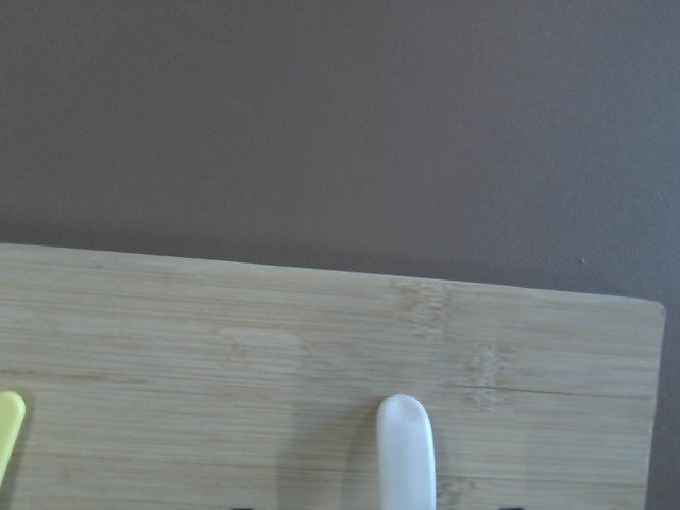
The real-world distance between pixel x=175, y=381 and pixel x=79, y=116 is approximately 95 millimeters.
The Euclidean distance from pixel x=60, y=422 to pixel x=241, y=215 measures 86 millimeters.
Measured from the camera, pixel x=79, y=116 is 167 millimeters away.
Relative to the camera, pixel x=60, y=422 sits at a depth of 152 millimeters.
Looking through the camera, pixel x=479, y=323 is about 165 millimeters away.
